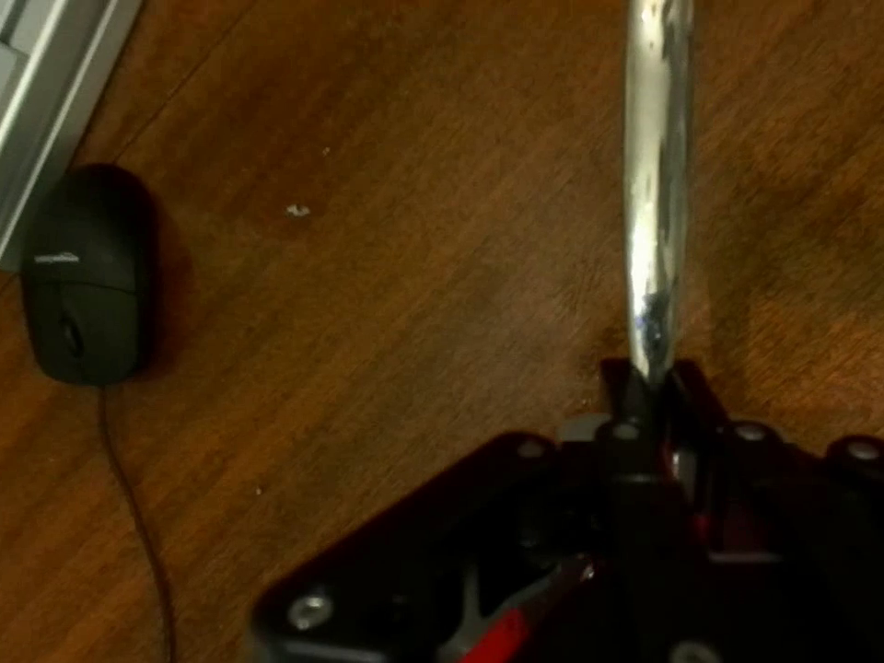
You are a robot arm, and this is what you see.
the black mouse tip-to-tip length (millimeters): 104
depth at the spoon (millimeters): 138
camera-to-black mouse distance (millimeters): 305
